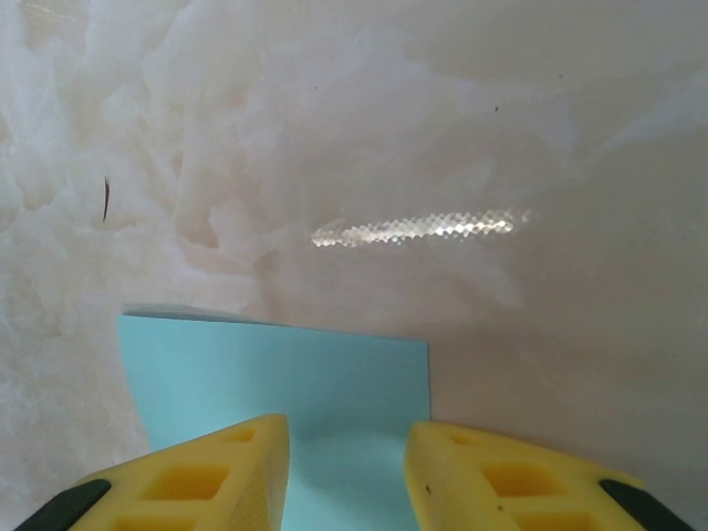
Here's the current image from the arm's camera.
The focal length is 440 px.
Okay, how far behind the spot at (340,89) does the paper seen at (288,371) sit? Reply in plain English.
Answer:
From the viewpoint, the paper seen at (288,371) is farther than the spot at (340,89) by approximately 0.020 metres.
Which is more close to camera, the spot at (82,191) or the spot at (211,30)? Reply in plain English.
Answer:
Of the spot at (82,191) and the spot at (211,30), the lower depth value goes to the spot at (211,30).
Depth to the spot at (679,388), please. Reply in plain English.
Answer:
The spot at (679,388) appears at a camera distance of 0.067 metres.
